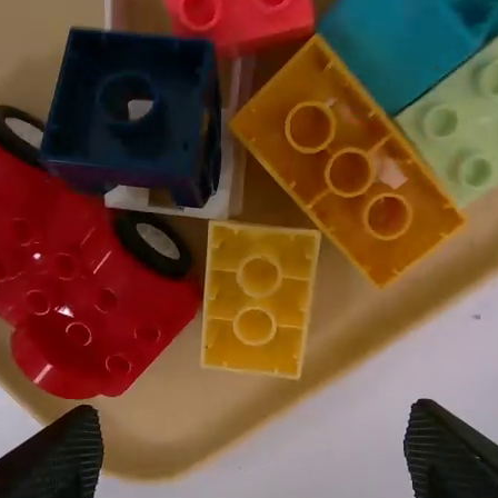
How far is the larger orange block near 354,145 from the pale green block near 494,106? (Unit: cm) Format: JSON
=> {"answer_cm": 3.6}
How far is the dark blue block near 87,165 from the small yellow block near 259,298? (Unit: cm) Format: JSON
=> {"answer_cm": 6.3}
The dark blue block near 87,165 or the small yellow block near 259,298: which one is nearer the camera? Format: JSON
=> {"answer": "dark blue block"}
Please work out how wide the small yellow block near 259,298 is. (Unit: cm) Format: JSON
=> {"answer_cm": 3.2}
